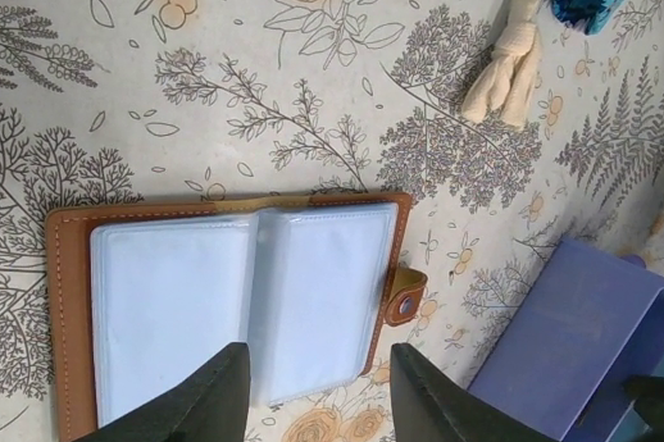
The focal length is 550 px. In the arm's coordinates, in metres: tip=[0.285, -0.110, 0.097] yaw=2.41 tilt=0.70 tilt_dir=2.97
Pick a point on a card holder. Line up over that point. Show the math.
Card holder: at (101, 223)
Going straight down, the gripper lands at: (205, 244)
Error right in the image ≈ -0.032 m
Error up in the image ≈ 0.015 m
Image right, in the arm's axes = (cos(yaw), sin(yaw)) = (cos(2.41), sin(2.41)) = (-0.744, 0.668)
Image up, in the arm's axes = (-sin(yaw), cos(yaw)) = (-0.668, -0.744)
Move = error right · image right + error up · image up = -0.032 · (-0.744, 0.668) + 0.015 · (-0.668, -0.744) = (0.014, -0.033) m
New position = tip + move = (0.285, -0.110) + (0.014, -0.033) = (0.299, -0.143) m
Distance to move = √(0.014² + (-0.033)²) = 0.036 m
Already lined up (within 0.02 m)? 0.036 ≥ 0.02, so no
